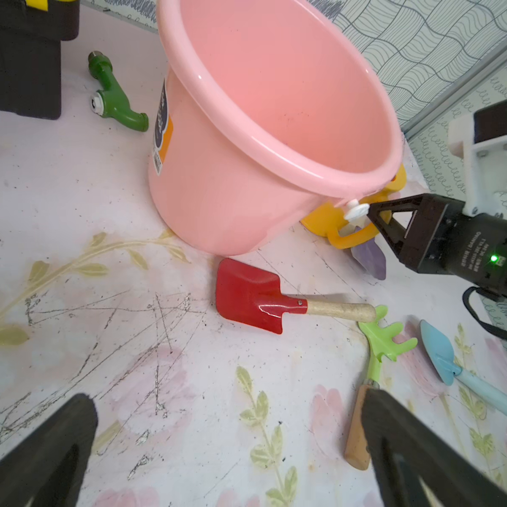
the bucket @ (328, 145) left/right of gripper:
right
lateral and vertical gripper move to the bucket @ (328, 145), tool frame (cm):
10.7 to the right; 4.1 up
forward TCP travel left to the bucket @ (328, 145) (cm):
25.7
